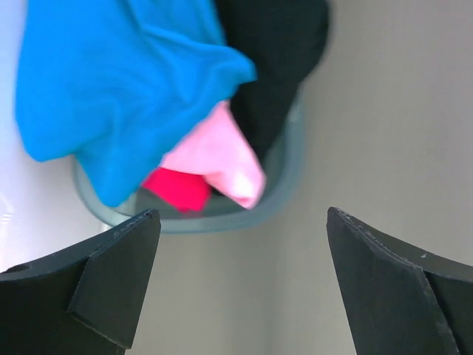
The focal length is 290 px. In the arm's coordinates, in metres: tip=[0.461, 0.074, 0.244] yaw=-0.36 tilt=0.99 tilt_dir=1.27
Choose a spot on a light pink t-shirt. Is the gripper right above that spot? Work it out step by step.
Light pink t-shirt: at (222, 159)
Going straight down, the gripper lands at: (259, 213)
Offset right in the image: about -0.033 m
Offset up in the image: about 0.052 m
Image right, in the arm's axes = (cos(yaw), sin(yaw)) = (cos(-0.36), sin(-0.36)) = (0.936, -0.352)
Image up, in the arm's axes = (-sin(yaw), cos(yaw)) = (0.352, 0.936)
Move = offset right * image right + offset up * image up = -0.033 * (0.936, -0.352) + 0.052 * (0.352, 0.936) = (-0.013, 0.060) m
Goal = tip + move = (0.461, 0.074) + (-0.013, 0.060) = (0.448, 0.134) m
Distance to move = sqrt((-0.013)^2 + 0.060^2) = 0.061 m
Lined up (within 0.02 m)? 0.061 >= 0.02, so no
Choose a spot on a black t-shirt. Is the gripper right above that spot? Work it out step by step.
Black t-shirt: at (273, 66)
Going straight down, the gripper lands at: (259, 213)
Offset right in the image: about 0.018 m
Offset up in the image: about 0.134 m
Image right, in the arm's axes = (cos(yaw), sin(yaw)) = (cos(-0.36), sin(-0.36)) = (0.936, -0.352)
Image up, in the arm's axes = (-sin(yaw), cos(yaw)) = (0.352, 0.936)
Move = offset right * image right + offset up * image up = 0.018 * (0.936, -0.352) + 0.134 * (0.352, 0.936) = (0.064, 0.119) m
Goal = tip + move = (0.461, 0.074) + (0.064, 0.119) = (0.525, 0.193) m
Distance to move = sqrt(0.064^2 + 0.119^2) = 0.135 m
Lined up (within 0.02 m)? 0.135 >= 0.02, so no
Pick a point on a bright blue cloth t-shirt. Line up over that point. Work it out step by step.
Bright blue cloth t-shirt: at (111, 89)
Going straight down, the gripper lands at: (259, 213)
Offset right in the image: about -0.120 m
Offset up in the image: about 0.106 m
Image right, in the arm's axes = (cos(yaw), sin(yaw)) = (cos(-0.36), sin(-0.36)) = (0.936, -0.352)
Image up, in the arm's axes = (-sin(yaw), cos(yaw)) = (0.352, 0.936)
Move = offset right * image right + offset up * image up = -0.120 * (0.936, -0.352) + 0.106 * (0.352, 0.936) = (-0.075, 0.141) m
Goal = tip + move = (0.461, 0.074) + (-0.075, 0.141) = (0.386, 0.215) m
Distance to move = sqrt((-0.075)^2 + 0.141^2) = 0.160 m
Lined up to begin with (within 0.02 m)? 0.160 >= 0.02, so no
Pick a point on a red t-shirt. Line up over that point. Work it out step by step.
Red t-shirt: at (177, 188)
Going straight down, the gripper lands at: (259, 213)
Offset right in the image: about -0.086 m
Offset up in the image: about 0.026 m
Image right, in the arm's axes = (cos(yaw), sin(yaw)) = (cos(-0.36), sin(-0.36)) = (0.936, -0.352)
Image up, in the arm's axes = (-sin(yaw), cos(yaw)) = (0.352, 0.936)
Move = offset right * image right + offset up * image up = -0.086 * (0.936, -0.352) + 0.026 * (0.352, 0.936) = (-0.071, 0.055) m
Goal = tip + move = (0.461, 0.074) + (-0.071, 0.055) = (0.390, 0.129) m
Distance to move = sqrt((-0.071)^2 + 0.055^2) = 0.090 m
Lined up to begin with (within 0.02 m)? 0.090 >= 0.02, so no
